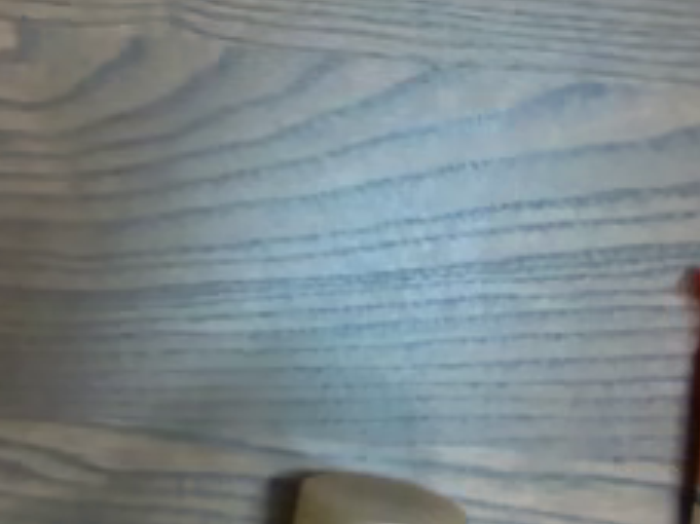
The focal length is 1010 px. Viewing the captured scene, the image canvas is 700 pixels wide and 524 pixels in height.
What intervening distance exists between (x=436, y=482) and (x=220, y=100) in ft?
0.446

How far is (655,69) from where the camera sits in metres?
0.333

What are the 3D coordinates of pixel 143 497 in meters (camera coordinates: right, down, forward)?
(-0.063, 0.072, 0.301)

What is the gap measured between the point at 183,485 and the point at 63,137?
113 millimetres

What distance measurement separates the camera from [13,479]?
294mm

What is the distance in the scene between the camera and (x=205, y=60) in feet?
1.015

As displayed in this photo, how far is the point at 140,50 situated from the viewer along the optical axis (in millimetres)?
306

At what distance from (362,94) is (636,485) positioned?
149 mm

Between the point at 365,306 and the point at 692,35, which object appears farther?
the point at 692,35

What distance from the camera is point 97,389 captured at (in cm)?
30.0

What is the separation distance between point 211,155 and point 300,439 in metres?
0.092

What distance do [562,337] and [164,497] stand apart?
0.133m

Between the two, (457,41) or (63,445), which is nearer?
(63,445)

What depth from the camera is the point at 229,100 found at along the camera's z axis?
31.0cm

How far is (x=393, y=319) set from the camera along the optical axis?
31.5cm

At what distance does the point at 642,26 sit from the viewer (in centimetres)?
33.3

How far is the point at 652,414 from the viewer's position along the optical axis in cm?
32.8

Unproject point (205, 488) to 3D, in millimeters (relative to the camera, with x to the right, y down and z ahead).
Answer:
(-45, 69, 304)

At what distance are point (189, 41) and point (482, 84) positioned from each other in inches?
3.67

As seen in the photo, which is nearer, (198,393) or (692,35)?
(198,393)

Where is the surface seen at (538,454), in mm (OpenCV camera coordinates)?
(57, 60, 321)
